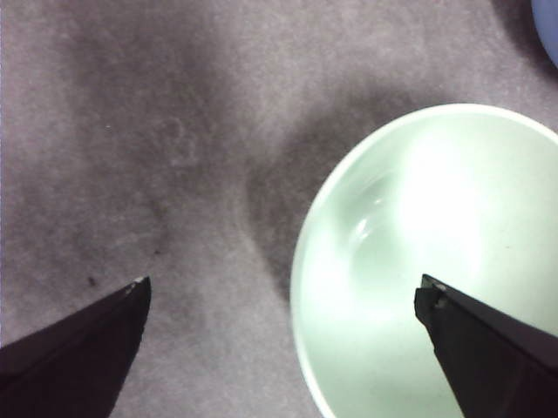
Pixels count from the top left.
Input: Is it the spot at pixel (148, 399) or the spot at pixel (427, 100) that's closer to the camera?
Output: the spot at pixel (148, 399)
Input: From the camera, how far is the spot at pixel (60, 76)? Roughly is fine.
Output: 174 mm
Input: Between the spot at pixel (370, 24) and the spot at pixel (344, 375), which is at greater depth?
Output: the spot at pixel (370, 24)
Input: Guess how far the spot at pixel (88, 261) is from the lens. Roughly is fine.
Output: 171 mm
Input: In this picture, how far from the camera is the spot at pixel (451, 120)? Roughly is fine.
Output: 155 mm
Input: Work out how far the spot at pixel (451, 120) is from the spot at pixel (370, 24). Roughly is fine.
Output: 81 mm
